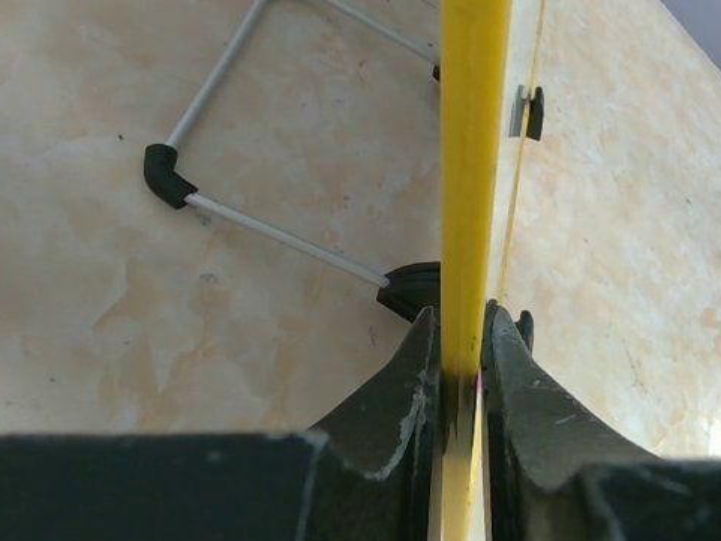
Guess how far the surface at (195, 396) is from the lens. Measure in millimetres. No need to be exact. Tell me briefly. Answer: Approximately 223mm.
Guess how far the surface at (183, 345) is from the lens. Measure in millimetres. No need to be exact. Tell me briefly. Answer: Approximately 228mm.
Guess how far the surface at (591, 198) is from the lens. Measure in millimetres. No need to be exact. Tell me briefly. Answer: Approximately 401mm.
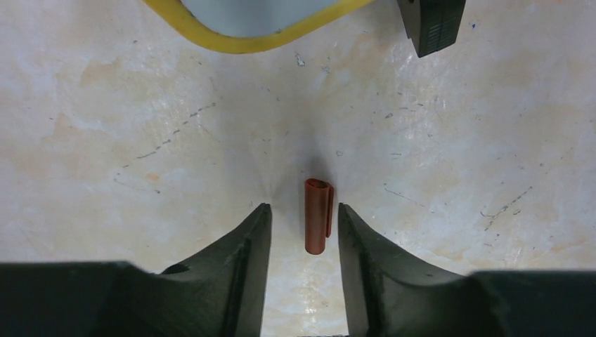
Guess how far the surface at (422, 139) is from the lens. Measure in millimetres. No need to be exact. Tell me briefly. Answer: Approximately 144mm.
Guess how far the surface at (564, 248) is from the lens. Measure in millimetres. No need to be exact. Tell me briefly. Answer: Approximately 172mm.
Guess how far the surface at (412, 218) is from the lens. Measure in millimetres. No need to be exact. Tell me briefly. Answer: Approximately 163mm.
